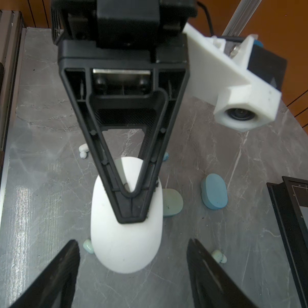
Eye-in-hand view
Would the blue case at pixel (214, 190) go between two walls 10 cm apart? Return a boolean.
True
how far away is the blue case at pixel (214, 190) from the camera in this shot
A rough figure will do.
31 cm
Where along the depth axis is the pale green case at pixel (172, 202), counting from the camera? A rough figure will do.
28 cm
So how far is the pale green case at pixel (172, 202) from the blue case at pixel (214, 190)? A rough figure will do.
8 cm
